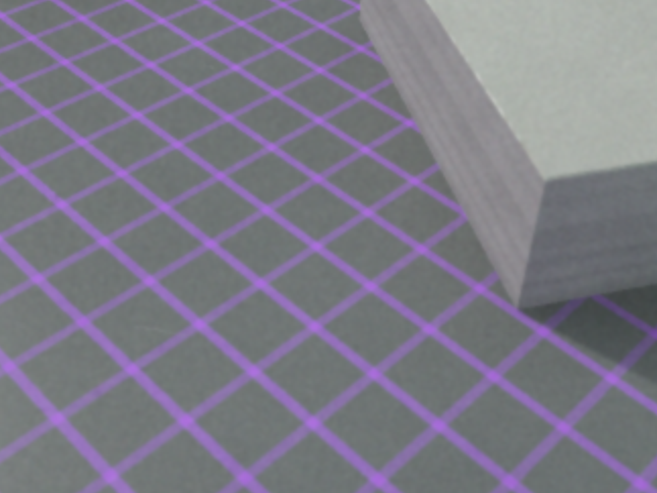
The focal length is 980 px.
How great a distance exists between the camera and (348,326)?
0.625 feet

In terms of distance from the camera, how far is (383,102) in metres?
0.24

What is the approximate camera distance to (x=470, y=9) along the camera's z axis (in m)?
0.21

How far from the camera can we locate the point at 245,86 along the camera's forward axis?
24.7 centimetres

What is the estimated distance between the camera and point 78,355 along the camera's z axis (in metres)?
0.18

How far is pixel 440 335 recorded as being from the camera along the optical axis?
0.622 feet

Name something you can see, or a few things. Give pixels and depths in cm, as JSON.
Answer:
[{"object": "block", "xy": [578, 98], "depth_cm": 18.9}]

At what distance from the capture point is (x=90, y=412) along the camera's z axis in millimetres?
175

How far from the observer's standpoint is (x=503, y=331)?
7.51 inches
